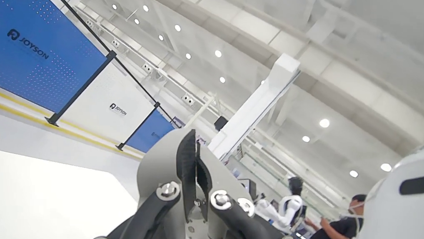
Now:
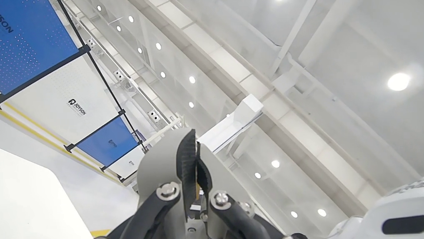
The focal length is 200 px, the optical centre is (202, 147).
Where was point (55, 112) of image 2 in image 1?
[102, 118]
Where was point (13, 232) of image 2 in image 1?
[90, 226]
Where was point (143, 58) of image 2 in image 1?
[165, 45]
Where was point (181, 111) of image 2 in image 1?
[214, 89]
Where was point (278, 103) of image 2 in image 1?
[317, 55]
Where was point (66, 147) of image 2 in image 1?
[118, 147]
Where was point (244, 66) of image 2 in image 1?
[271, 24]
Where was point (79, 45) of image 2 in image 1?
[104, 52]
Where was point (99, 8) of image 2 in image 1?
[114, 6]
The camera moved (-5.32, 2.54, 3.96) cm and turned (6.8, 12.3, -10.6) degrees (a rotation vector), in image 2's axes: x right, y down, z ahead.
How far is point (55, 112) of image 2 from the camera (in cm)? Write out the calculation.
Match in image 1: (102, 118)
Lens distortion: too large to triangulate
Depth ≈ 257.6 cm
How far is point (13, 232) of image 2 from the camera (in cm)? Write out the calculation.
Match in image 1: (90, 226)
Lens distortion: too large to triangulate
Depth ≈ 35.4 cm
